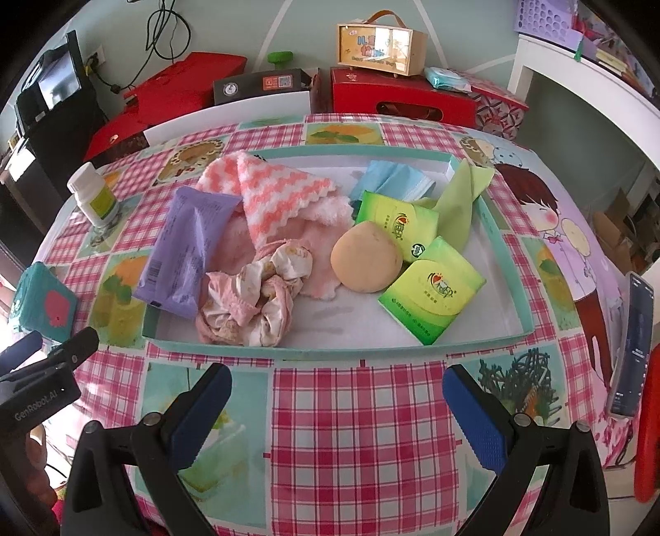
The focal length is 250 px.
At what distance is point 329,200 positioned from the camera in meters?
0.189

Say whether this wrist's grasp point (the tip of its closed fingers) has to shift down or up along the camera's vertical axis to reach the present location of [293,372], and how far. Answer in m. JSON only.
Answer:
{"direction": "down", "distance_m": 0.019}

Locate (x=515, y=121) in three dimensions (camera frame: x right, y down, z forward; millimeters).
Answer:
(496, -463, 440)

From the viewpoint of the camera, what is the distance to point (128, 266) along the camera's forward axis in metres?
0.218

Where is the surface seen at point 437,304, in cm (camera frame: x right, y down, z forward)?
(6.6, 0.9, 15.2)

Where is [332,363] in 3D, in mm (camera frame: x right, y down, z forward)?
(-1, 50, 169)

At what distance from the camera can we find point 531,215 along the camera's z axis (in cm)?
24.4

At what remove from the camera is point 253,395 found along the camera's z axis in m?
0.157

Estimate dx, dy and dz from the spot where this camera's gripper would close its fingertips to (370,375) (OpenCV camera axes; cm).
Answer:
(2.3, 2.1, 3.5)

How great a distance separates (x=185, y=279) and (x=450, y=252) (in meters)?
0.190

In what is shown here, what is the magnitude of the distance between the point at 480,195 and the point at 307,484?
287mm

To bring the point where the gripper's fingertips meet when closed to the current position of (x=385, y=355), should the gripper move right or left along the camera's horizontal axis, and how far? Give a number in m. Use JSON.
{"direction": "right", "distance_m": 0.031}

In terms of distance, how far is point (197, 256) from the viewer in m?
0.170

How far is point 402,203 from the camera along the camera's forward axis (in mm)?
184

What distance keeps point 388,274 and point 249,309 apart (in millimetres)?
97

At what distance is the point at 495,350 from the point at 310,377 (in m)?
0.143

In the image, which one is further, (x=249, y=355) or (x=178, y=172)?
(x=178, y=172)

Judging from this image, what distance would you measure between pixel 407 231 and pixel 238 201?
0.133m

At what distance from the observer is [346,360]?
170mm

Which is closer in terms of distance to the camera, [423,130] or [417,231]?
[417,231]

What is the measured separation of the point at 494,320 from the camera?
17.8 cm

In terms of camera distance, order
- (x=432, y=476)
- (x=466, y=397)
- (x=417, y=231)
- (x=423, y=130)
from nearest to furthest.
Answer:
(x=466, y=397) → (x=432, y=476) → (x=417, y=231) → (x=423, y=130)

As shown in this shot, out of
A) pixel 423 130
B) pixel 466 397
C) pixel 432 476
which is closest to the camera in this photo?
pixel 466 397

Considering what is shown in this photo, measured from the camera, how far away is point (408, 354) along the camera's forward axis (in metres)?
0.152

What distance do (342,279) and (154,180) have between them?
364mm

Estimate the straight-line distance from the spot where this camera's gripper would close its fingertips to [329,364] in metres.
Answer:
0.042

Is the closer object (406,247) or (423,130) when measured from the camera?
(406,247)
